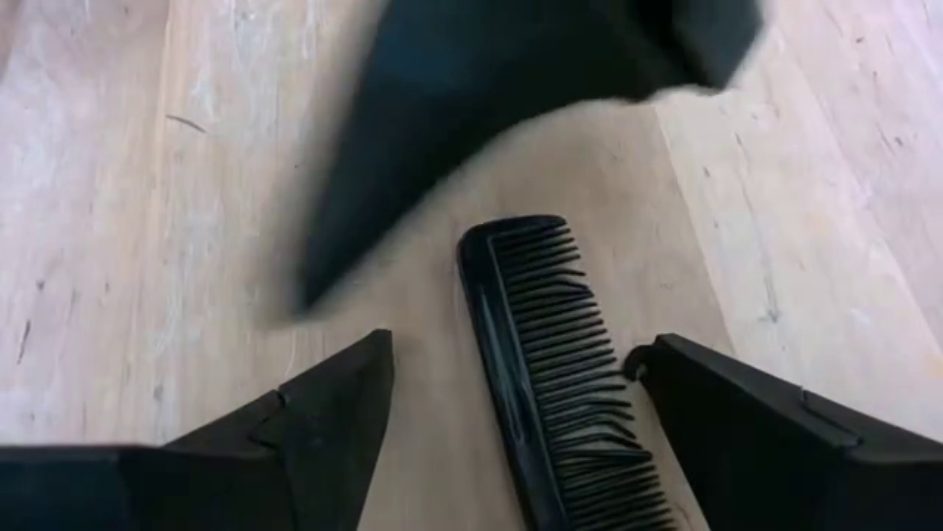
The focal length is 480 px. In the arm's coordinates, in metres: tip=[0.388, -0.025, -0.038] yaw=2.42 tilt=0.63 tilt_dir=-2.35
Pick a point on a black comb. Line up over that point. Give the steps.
Black comb: at (553, 385)
Where the gripper would land: (520, 348)
Offset right in the image ≈ 0.007 m
Offset up in the image ≈ -0.008 m
Image right, in the arm's axes = (cos(yaw), sin(yaw)) = (cos(2.42), sin(2.42)) = (-0.751, 0.661)
Image up, in the arm's axes = (-sin(yaw), cos(yaw)) = (-0.661, -0.751)
Move = offset right × image right + offset up × image up = 0.007 × (-0.751, 0.661) + (-0.008) × (-0.661, -0.751) = (0.000, 0.011) m
New position = tip + move = (0.388, -0.025) + (0.000, 0.011) = (0.388, -0.014) m
Distance to move = √(0.000² + 0.011²) = 0.011 m
Lined up before moving (within 0.02 m)? 0.011 < 0.02, so yes
